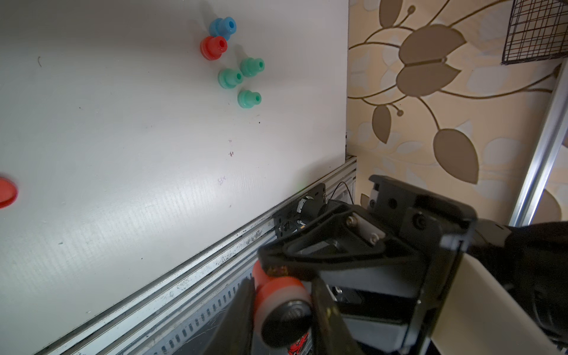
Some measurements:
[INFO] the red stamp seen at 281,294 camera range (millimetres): 85
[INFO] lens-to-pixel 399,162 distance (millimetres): 615
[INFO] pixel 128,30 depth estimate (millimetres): 217
